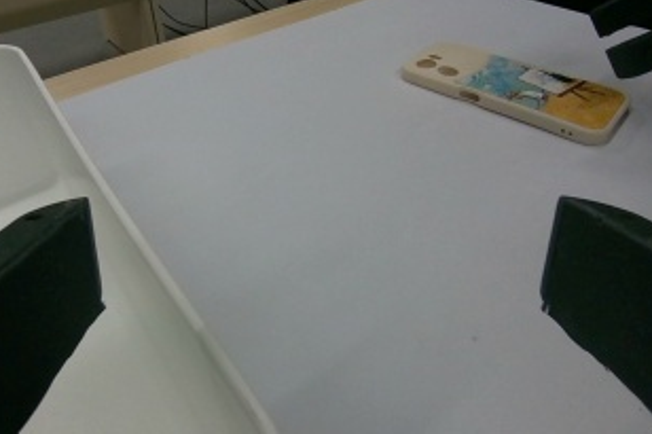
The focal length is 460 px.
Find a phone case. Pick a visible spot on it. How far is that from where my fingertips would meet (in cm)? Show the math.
Where the fingertips would meet: pixel (321, 211), depth ≈ 11.4 cm
Phone case: pixel (566, 104), depth ≈ 34.5 cm
Ahead = object depth - fingertip depth = 34.5 - 11.4 = 23.1 cm
Right of the fingertips ≈ 20.5 cm
Down from the fingertips ≈ -6.5 cm
Distance = √(ahead² + right² + down²) = √(23.1² + 20.5² + (-6.5)²) = 31.6 cm
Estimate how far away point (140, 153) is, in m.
0.334
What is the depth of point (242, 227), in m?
0.274
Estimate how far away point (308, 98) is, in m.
0.390
